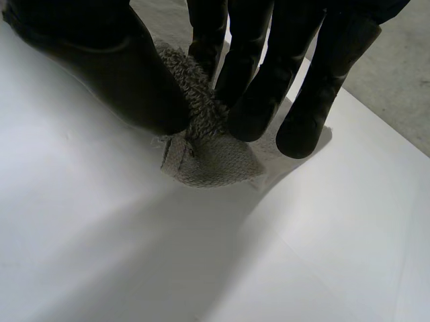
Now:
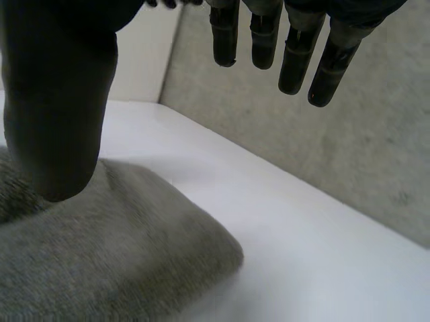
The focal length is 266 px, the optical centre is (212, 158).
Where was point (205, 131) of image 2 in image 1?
out of view
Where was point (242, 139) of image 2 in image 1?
out of view
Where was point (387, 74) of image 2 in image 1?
out of view
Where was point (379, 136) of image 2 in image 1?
out of view
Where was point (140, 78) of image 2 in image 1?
out of view
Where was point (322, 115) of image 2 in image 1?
out of view
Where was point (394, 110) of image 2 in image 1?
out of view
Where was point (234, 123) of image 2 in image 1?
out of view
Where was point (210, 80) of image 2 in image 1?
out of view
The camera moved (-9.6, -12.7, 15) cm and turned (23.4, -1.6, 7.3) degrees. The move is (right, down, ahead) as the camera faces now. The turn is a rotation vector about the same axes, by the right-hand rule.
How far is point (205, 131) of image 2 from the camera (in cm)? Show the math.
Same point in image 1: out of view, so can't triangulate
Depth ≈ 81.1 cm
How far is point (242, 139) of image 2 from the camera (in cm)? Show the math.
Same point in image 1: out of view, so can't triangulate
Depth ≈ 77.1 cm
